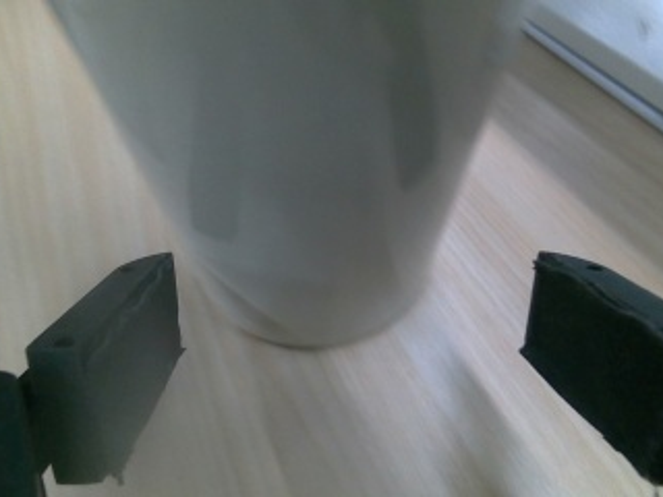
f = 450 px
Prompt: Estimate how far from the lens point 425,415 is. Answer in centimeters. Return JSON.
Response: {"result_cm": 12.5}

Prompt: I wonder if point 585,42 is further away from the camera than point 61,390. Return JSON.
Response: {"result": true}

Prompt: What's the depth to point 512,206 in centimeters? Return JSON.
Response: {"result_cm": 16.5}

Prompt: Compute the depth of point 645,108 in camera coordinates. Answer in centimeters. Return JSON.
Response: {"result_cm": 18.5}

